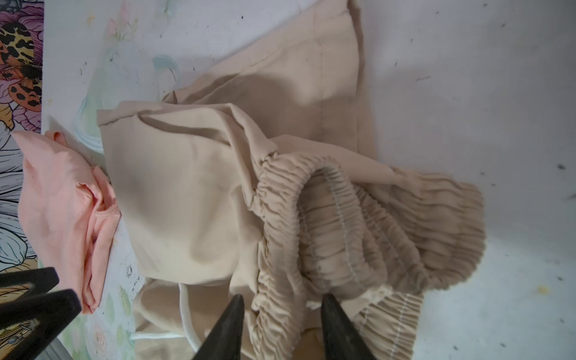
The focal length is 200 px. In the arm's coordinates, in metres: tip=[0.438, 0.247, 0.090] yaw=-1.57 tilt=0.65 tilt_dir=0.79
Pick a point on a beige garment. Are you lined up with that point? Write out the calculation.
Beige garment: at (262, 206)
Going straight down, the gripper lands at: (325, 255)
Gap right in the picture ≈ -0.012 m
Gap up in the picture ≈ 0.042 m
Picture right, in the arm's axes = (cos(yaw), sin(yaw)) = (cos(-1.57), sin(-1.57)) = (0.001, -1.000)
Picture up, in the arm's axes = (-sin(yaw), cos(yaw)) = (1.000, 0.001)
Move = gap right * picture right + gap up * picture up = -0.012 * (0.001, -1.000) + 0.042 * (1.000, 0.001) = (0.042, 0.012) m
New position = tip + move = (0.438, 0.247) + (0.042, 0.012) = (0.480, 0.259) m
Distance to move = sqrt(0.042^2 + 0.012^2) = 0.044 m
Lined up (within 0.02 m)? 0.044 >= 0.02, so no
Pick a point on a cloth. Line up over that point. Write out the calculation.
Cloth: at (69, 211)
Going straight down, the gripper lands at: (325, 255)
Gap right in the picture ≈ -0.385 m
Gap up in the picture ≈ 0.015 m
Picture right, in the arm's axes = (cos(yaw), sin(yaw)) = (cos(-1.57), sin(-1.57)) = (0.001, -1.000)
Picture up, in the arm's axes = (-sin(yaw), cos(yaw)) = (1.000, 0.001)
Move = gap right * picture right + gap up * picture up = -0.385 * (0.001, -1.000) + 0.015 * (1.000, 0.001) = (0.015, 0.385) m
New position = tip + move = (0.438, 0.247) + (0.015, 0.385) = (0.453, 0.632) m
Distance to move = sqrt(0.015^2 + 0.385^2) = 0.385 m
Already lined up (within 0.02 m)? 0.385 >= 0.02, so no
